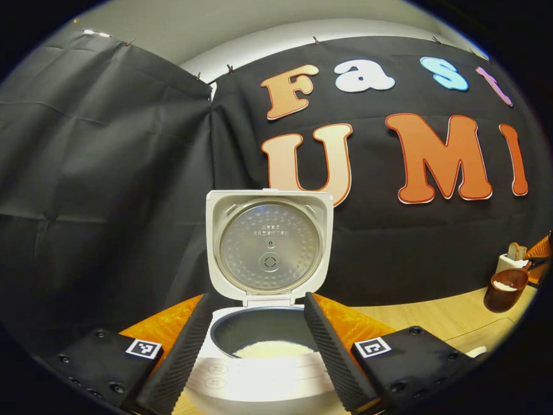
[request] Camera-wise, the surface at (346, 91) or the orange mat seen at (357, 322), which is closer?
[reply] the orange mat seen at (357, 322)
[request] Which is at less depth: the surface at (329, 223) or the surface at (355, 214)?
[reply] the surface at (329, 223)
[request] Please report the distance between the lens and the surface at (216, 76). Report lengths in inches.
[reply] 44.9in
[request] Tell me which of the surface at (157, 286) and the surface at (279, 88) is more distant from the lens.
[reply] the surface at (279, 88)
